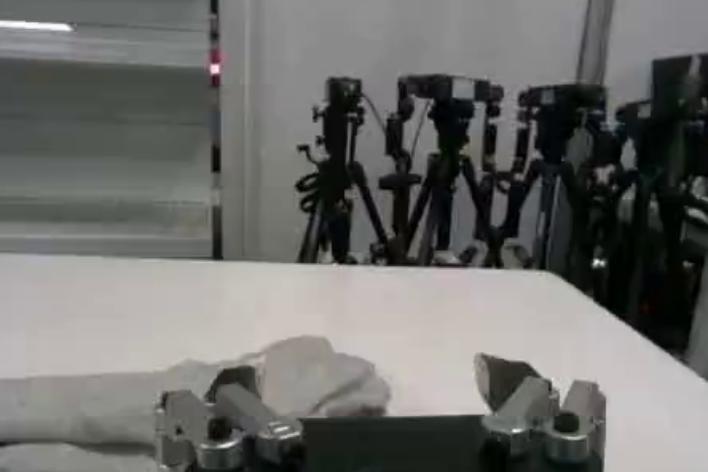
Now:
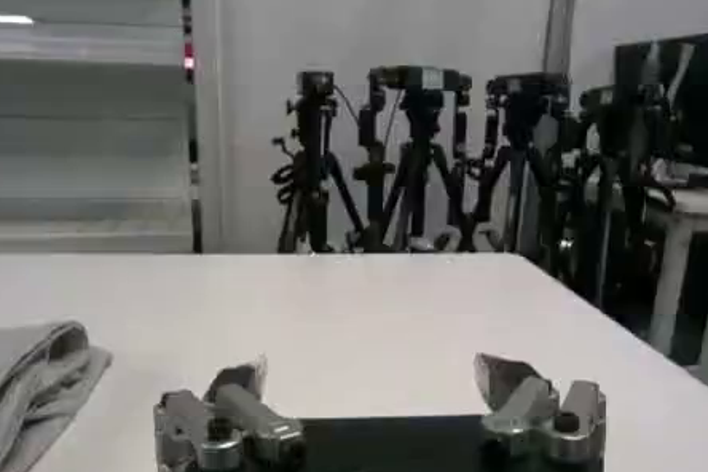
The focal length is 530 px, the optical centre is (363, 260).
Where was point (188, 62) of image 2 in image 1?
[214, 69]
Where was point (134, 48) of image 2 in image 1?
[161, 50]
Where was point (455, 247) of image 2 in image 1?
[481, 262]
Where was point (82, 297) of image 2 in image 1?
[90, 301]
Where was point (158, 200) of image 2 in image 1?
[180, 204]
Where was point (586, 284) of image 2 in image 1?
[617, 305]
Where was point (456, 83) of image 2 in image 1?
[487, 94]
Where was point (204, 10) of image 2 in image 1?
[233, 14]
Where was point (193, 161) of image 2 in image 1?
[216, 167]
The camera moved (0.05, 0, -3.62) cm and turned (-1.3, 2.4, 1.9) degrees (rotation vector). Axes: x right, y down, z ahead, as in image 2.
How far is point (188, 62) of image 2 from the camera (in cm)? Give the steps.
Same point in image 1: (214, 69)
Lens distortion: small
With the camera's turn undone = (214, 69) rotated by (1.3, -2.4, -1.9) degrees = (182, 58)
Shift in x = 182 - 188 = -6 px, too small to triangulate
Depth by eye ≈ 88.6 cm
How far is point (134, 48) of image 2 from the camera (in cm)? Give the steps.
Same point in image 1: (161, 50)
Lens distortion: small
With the camera's turn undone = (161, 50) rotated by (1.3, -2.4, -1.9) degrees = (126, 40)
Shift in x = 126 - 134 = -8 px, too small to triangulate
Depth by eye ≈ 99.2 cm
